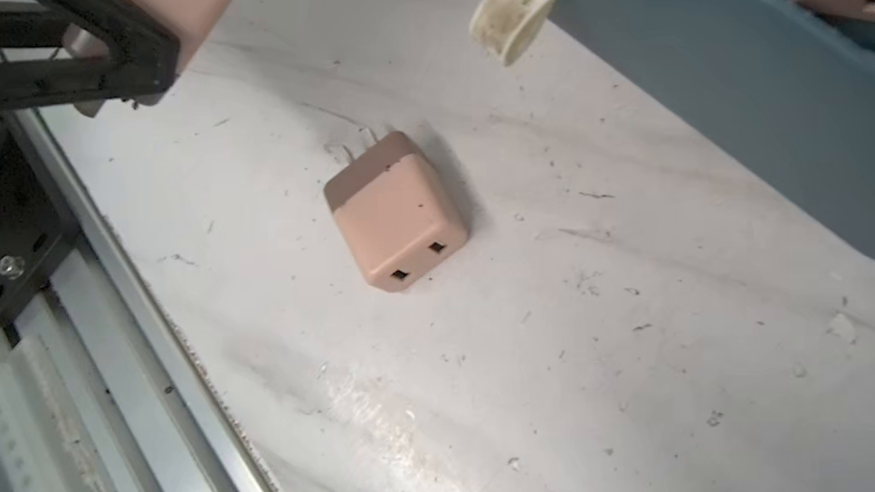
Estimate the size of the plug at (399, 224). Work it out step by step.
Physical size ≈ 5.1 cm
Opposite edges: (361, 154), (426, 273)
Size in pixels = √((426 − 361)² + (273 − 154)²) = 136 px
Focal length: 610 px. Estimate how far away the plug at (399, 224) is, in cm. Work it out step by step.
Depth = focal length × physical size ÷ size in pixels = 610 × 5.1 ÷ 136 = 22.9 cm
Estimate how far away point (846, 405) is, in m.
0.187
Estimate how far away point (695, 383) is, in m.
0.204
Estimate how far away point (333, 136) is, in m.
0.286
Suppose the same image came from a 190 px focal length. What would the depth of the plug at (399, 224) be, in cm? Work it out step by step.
Depth = focal length × physical size ÷ size in pixels = 190 × 5.1 ÷ 136 = 7.1 cm
